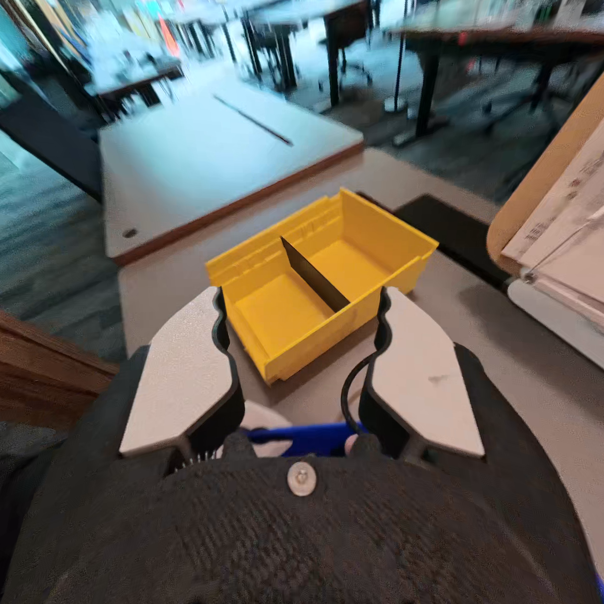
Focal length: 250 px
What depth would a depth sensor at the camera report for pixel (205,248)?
602 mm.

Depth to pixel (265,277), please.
483 mm.

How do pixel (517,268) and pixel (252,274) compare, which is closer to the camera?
Pixel (517,268).

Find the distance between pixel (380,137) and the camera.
2296 mm.

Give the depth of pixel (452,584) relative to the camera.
38 mm.

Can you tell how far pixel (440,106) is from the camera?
2390 mm.

